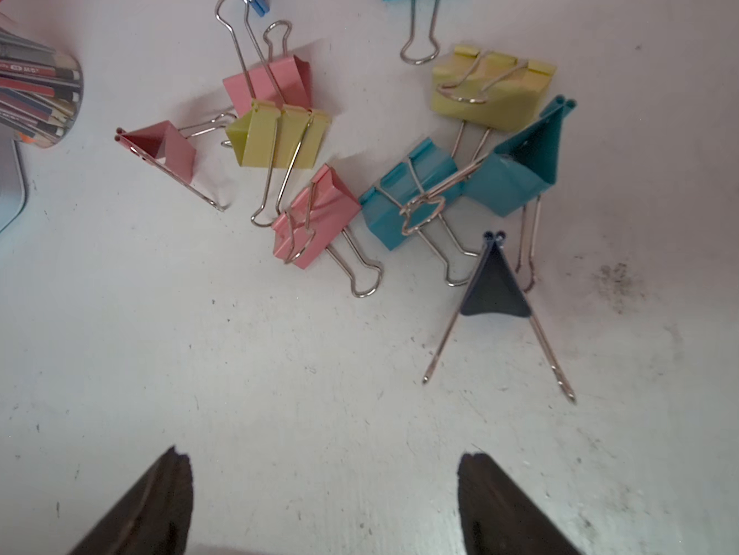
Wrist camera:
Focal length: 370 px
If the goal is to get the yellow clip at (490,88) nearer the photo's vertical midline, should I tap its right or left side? right
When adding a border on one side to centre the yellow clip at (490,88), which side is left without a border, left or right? left
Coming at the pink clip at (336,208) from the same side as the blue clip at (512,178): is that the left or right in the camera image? right
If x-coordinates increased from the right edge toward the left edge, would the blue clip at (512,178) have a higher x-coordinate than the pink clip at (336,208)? no
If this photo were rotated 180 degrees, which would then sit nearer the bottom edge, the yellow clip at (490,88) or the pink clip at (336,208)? the yellow clip
